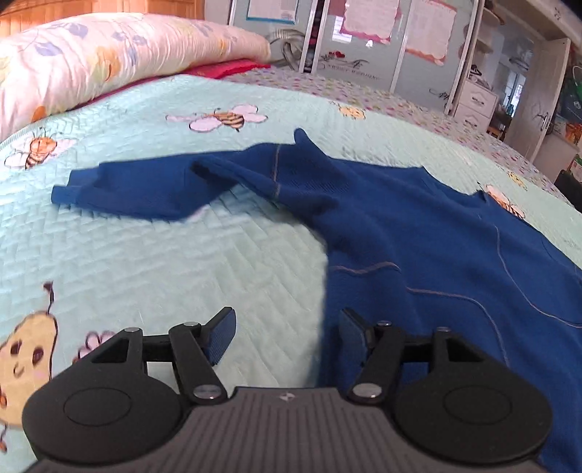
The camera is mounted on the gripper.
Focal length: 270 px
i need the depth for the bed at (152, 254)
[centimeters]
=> 19.3 centimeters.
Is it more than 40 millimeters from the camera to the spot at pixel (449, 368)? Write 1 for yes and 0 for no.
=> 1
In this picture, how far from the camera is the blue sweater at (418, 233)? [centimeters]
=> 26.4 centimeters.
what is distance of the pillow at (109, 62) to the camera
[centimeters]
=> 35.7 centimeters.
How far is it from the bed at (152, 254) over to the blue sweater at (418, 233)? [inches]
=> 10.0 inches.
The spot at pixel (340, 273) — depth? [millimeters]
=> 209 millimeters.
